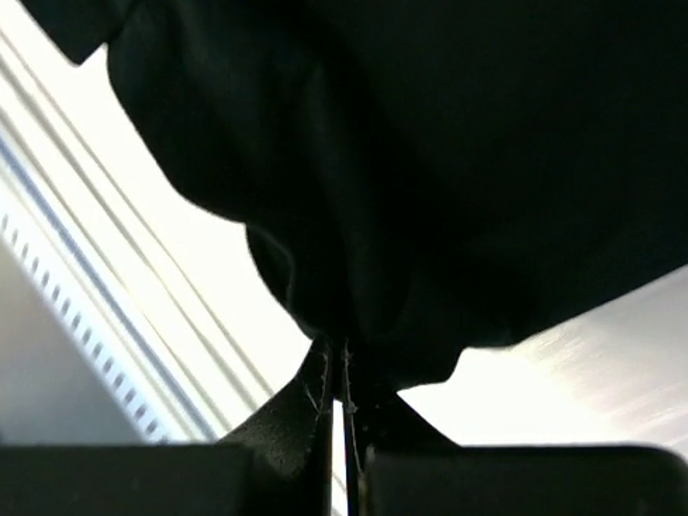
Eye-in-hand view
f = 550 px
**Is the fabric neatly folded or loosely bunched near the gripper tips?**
Loosely bunched

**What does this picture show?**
A gripper's dark jaws are at the edge of a large piece of black fabric, with a bright white surface beneath it.

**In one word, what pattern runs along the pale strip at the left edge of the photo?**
Dashes

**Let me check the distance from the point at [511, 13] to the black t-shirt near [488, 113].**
Around 0.024 metres.

